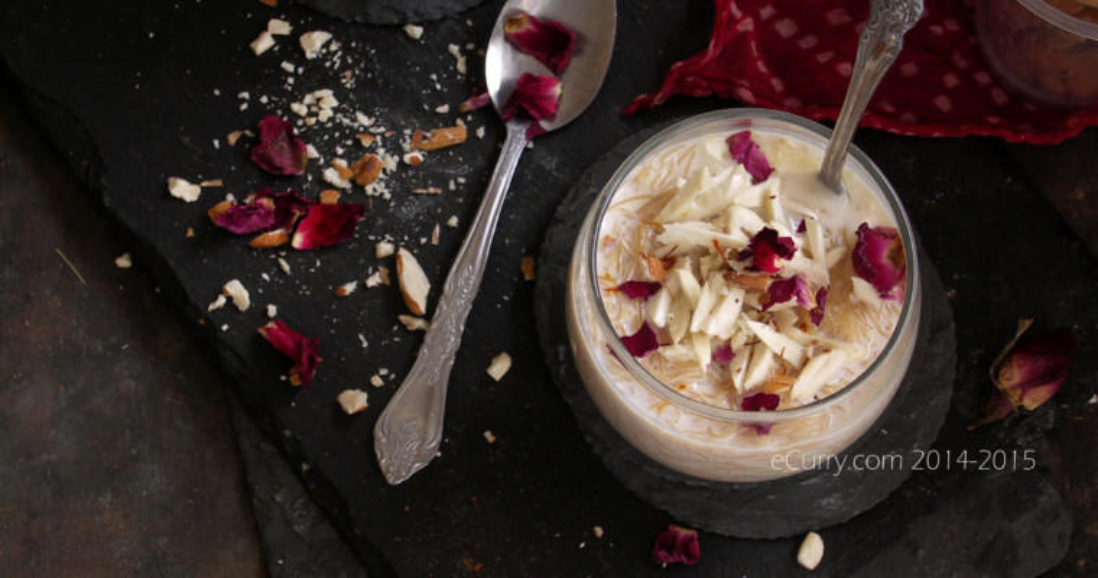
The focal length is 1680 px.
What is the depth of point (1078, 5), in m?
0.433
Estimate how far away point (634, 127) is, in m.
0.455
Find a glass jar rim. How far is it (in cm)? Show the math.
Position in the image: (770, 126)
Opposite edges: (614, 172), (889, 354)
Span in pixels = √((889 - 614)² + (354 - 172)²) = 330 px
Physical span ≈ 7.7 cm
Distance from the camera = focal length × physical span / span in pixels = 1680 × 7.7 / 330 = 39.2 cm
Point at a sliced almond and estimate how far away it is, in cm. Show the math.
Position in the image: (412, 282)
Opposite edges: (402, 247), (422, 314)
Span in pixels = √((422 - 402)² + (314 - 247)²) = 70 px
Physical span ≈ 1.8 cm
Distance from the camera = focal length × physical span / span in pixels = 1680 × 1.8 / 70 = 43.2 cm
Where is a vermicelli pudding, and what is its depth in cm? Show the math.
Position in the image: (743, 298)
Opposite edges: (731, 480), (751, 110)
Span in pixels = √((751 - 731)² + (480 - 110)²) = 371 px
Physical span ≈ 8.5 cm
Distance from the camera = focal length × physical span / span in pixels = 1680 × 8.5 / 371 = 38.5 cm
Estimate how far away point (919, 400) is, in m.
0.434
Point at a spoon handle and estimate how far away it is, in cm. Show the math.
Position in the image: (444, 335)
Opposite edges: (392, 483), (519, 122)
Span in pixels = √((519 - 392)² + (483 - 122)²) = 383 px
Physical span ≈ 9.9 cm
Distance from the camera = focal length × physical span / span in pixels = 1680 × 9.9 / 383 = 43.4 cm
